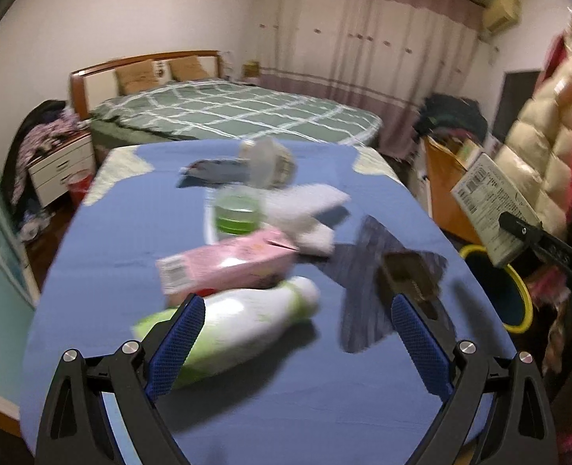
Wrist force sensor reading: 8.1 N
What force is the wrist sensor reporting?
8.1 N
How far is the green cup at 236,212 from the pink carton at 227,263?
2.1 in
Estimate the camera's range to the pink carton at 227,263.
7.7 in
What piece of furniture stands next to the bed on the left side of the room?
A small white nightstand with drawers stands next to the bed.
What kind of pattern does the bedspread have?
It has a pattern of pale crisscrossing lines on green.
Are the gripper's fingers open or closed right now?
They are open.
